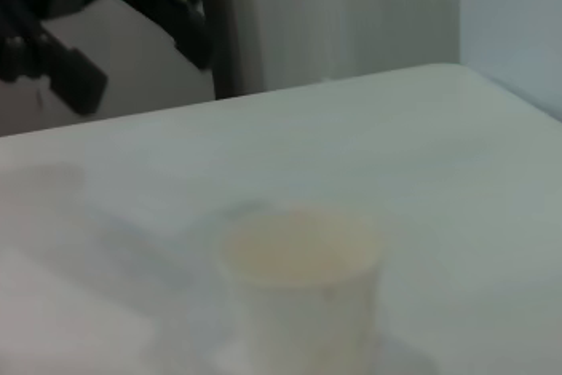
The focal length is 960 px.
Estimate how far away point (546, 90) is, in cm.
77.7
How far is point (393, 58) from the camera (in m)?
1.345
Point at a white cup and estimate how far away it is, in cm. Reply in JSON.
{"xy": [300, 268], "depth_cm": 45.1}
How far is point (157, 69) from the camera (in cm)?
213.4
